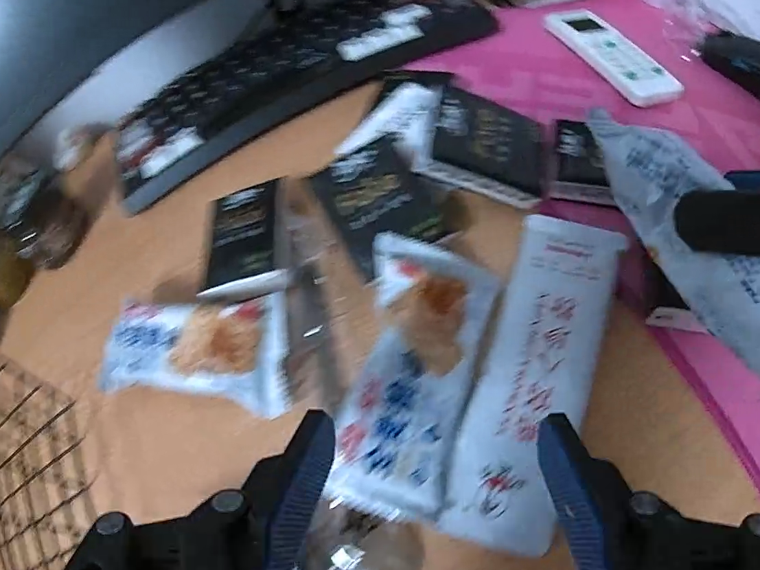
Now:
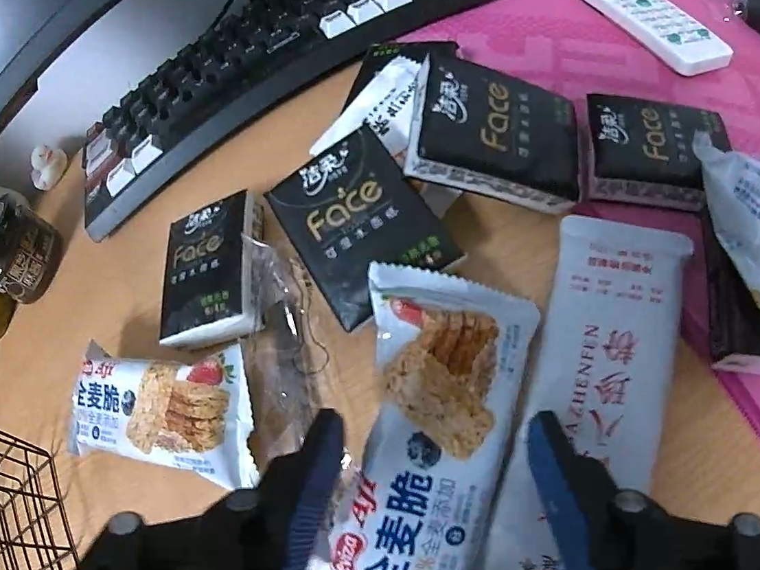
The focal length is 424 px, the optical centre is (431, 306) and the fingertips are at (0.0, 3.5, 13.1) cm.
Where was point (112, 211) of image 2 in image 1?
[148, 190]
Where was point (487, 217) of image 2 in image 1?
[474, 208]
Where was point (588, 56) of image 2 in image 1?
[560, 89]
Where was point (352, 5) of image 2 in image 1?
[367, 33]
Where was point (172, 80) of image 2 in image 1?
[209, 81]
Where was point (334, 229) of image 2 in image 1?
[358, 208]
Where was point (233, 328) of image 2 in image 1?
[267, 283]
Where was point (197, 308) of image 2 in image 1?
[240, 265]
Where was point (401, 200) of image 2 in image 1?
[413, 189]
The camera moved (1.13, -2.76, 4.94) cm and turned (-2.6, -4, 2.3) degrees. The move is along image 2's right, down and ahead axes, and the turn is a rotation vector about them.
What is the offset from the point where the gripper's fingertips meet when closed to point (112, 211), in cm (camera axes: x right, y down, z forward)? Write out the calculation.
In image 1: (148, 190)
Lens distortion: too large to triangulate
Depth by eye ~ 18.9 cm
Right of the camera ~ -18.4 cm
Down from the camera ~ -5.5 cm
From the fingertips = (right, down, depth) - fingertips = (-18.4, -5.5, 18.9) - (0.0, 3.5, 13.1) = (-18.4, -9.0, 5.8) cm
Would the fingertips close on that exact spot? no
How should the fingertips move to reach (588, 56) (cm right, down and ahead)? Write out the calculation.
In image 1: (560, 89)
Lens distortion: too large to triangulate
Depth by eye ~ 18.1 cm
Right of the camera ~ 8.1 cm
Down from the camera ~ -13.0 cm
From the fingertips = (right, down, depth) - fingertips = (8.1, -13.0, 18.1) - (0.0, 3.5, 13.1) = (8.1, -16.5, 5.0) cm
Would the fingertips close on that exact spot? no
